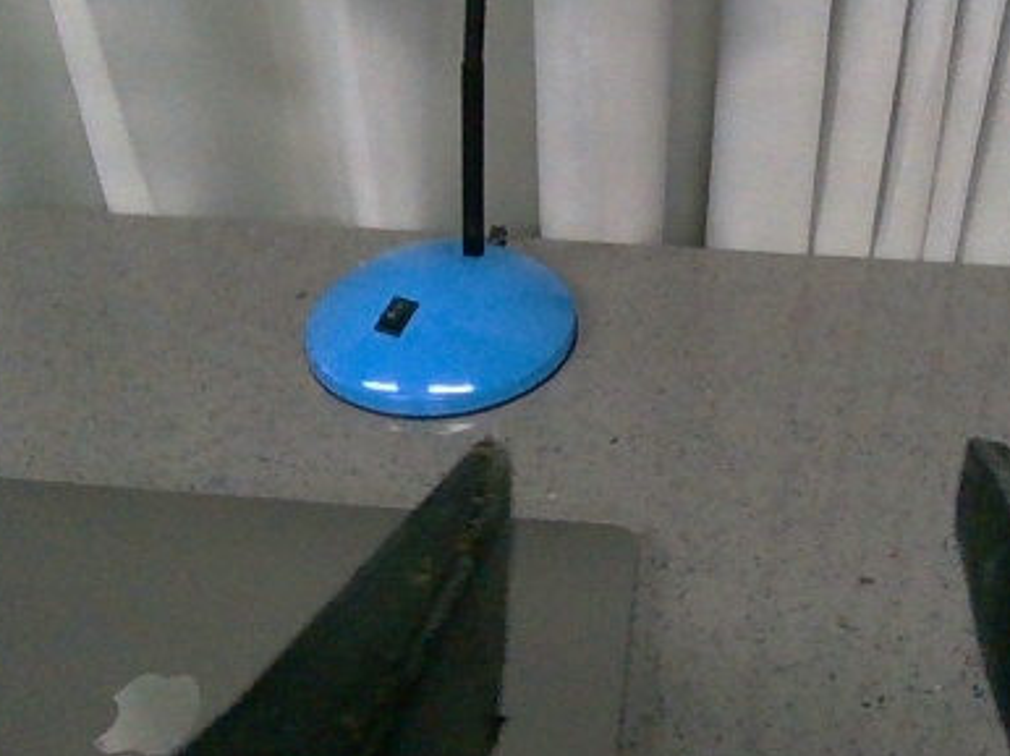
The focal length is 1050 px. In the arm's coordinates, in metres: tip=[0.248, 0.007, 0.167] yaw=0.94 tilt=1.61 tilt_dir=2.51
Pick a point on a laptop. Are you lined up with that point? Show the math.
Laptop: pixel (11, 655)
Spot straight below the gripper: below the image
Gap right in the image: about -0.236 m
Gap up in the image: about 0.178 m
Image right, in the arm's axes = (cos(yaw), sin(yaw)) = (cos(0.94), sin(0.94)) = (0.590, 0.808)
Image up, in the arm's axes = (-sin(yaw), cos(yaw)) = (-0.808, 0.590)
Move = gap right * image right + gap up * image up = -0.236 * (0.590, 0.808) + 0.178 * (-0.808, 0.590) = (-0.283, -0.086) m
Target = tip + move = (0.248, 0.007) + (-0.283, -0.086) = (-0.035, -0.079) m
Length of the move = sqrt((-0.283)^2 + (-0.086)^2) = 0.296 m
Lined up (within 0.02 m)? 0.296 >= 0.02, so no
